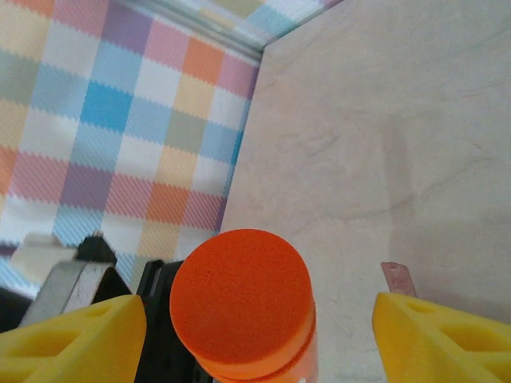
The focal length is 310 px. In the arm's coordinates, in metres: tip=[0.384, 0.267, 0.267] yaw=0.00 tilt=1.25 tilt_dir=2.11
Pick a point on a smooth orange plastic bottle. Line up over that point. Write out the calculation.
Smooth orange plastic bottle: pixel (243, 309)
Where the gripper would land: (271, 312)
Gap right in the picture ≈ -0.007 m
Gap up in the picture ≈ 0.001 m
Picture right, in the arm's axes = (cos(yaw), sin(yaw)) = (cos(0.00), sin(0.00)) = (1.000, 0.000)
Picture up, in the arm's axes = (-sin(yaw), cos(yaw)) = (0.000, 1.000)
Move = gap right * picture right + gap up * picture up = -0.007 * (1.000, 0.000) + 0.001 * (0.000, 1.000) = (-0.007, 0.001) m
Goal = tip + move = (0.384, 0.267) + (-0.007, 0.001) = (0.377, 0.268) m
Distance to move = sqrt((-0.007)^2 + 0.001^2) = 0.007 m
Lined up before moving (within 0.02 m)? 0.007 < 0.02, so yes
